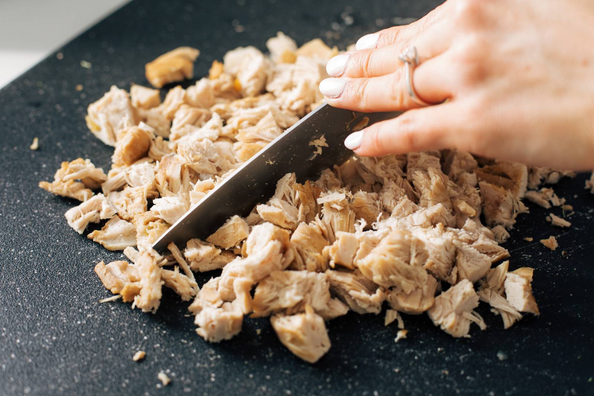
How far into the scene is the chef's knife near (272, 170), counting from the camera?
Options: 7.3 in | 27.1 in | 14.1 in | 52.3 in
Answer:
14.1 in
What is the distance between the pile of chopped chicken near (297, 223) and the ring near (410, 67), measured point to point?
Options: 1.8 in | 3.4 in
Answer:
3.4 in
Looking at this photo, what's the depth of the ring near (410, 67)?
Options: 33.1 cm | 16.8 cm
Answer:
33.1 cm
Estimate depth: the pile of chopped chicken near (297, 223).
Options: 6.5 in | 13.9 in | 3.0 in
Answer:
13.9 in
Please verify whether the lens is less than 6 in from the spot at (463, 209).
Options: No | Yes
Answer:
No
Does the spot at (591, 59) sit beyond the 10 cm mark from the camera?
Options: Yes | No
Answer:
Yes
